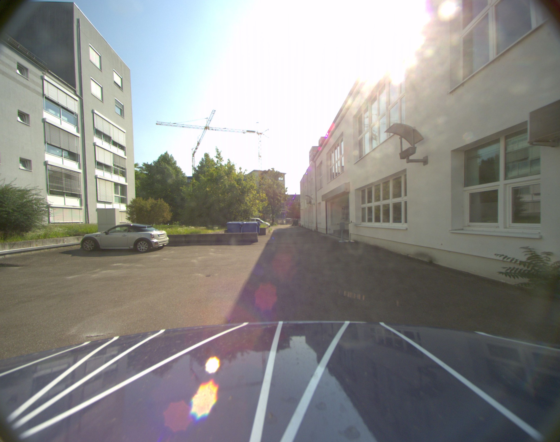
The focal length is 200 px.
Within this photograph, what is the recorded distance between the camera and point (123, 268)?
7.03 m

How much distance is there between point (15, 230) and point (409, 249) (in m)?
16.0

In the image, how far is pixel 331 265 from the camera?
663 centimetres

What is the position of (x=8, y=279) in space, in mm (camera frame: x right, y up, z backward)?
(-8138, -1674, -5871)

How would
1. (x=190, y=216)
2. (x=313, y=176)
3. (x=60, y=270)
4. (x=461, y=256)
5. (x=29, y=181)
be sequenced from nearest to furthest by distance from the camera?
(x=461, y=256)
(x=60, y=270)
(x=29, y=181)
(x=190, y=216)
(x=313, y=176)

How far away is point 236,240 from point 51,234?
878 centimetres

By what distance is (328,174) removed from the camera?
1807cm

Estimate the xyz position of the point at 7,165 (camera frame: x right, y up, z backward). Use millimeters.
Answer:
(-16657, 3488, -11958)

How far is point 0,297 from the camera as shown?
4.43 metres

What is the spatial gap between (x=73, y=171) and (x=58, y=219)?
4155 mm

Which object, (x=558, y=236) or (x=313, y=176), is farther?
(x=313, y=176)

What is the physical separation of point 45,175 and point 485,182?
2449cm

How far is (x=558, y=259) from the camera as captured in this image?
3162 mm

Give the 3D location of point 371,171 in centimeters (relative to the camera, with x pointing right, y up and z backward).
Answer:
(432, 246, -943)

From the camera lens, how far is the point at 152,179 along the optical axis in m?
32.2

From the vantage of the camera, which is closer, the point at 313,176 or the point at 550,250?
the point at 550,250

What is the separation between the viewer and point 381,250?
8.75 meters

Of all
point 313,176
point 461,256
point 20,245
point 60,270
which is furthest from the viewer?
point 313,176

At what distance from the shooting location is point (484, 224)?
509 cm

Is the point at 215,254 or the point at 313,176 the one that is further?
the point at 313,176

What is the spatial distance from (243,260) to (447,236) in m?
6.59

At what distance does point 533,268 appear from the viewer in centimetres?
347

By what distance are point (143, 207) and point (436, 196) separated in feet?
73.6
